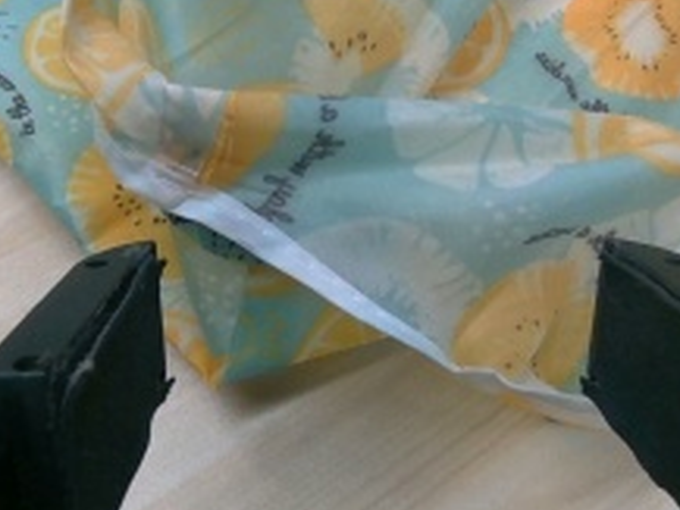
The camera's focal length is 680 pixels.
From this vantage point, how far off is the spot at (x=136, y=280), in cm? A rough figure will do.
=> 9
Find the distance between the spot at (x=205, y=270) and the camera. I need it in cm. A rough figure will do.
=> 14
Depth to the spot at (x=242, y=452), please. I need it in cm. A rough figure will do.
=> 16
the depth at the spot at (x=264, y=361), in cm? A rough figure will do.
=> 15
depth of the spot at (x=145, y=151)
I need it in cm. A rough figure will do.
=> 12
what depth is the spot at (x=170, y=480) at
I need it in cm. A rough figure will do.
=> 15
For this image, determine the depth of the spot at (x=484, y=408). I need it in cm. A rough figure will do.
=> 16
